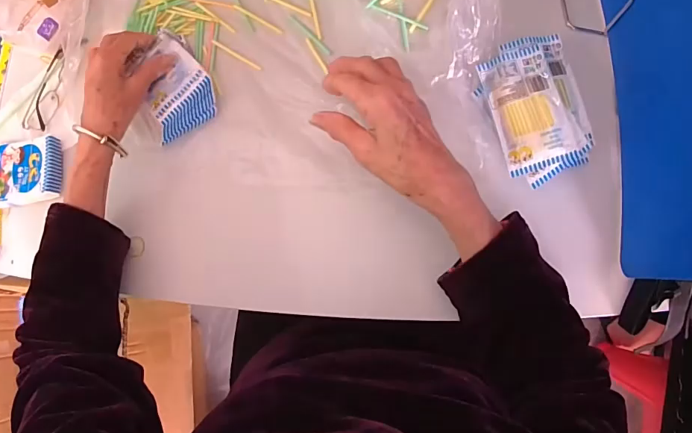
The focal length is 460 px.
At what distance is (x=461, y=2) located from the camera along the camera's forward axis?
0.372 metres

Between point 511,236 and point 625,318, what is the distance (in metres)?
0.162

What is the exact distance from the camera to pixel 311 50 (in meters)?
0.424

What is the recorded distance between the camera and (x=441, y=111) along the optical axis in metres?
0.400

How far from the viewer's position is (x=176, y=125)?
41.7 cm

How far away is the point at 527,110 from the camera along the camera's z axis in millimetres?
373

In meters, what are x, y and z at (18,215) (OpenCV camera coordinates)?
(-0.387, 0.005, 0.447)

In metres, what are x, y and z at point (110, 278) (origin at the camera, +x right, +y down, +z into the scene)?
(-0.214, 0.060, 0.380)

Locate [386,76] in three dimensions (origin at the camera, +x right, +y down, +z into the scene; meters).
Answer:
(0.033, -0.106, 0.340)

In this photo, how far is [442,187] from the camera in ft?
1.034

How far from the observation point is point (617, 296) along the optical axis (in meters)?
0.375

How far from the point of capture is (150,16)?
43.7 cm

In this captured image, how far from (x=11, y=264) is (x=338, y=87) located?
0.435m

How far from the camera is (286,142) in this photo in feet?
1.360

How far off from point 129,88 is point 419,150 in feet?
0.864
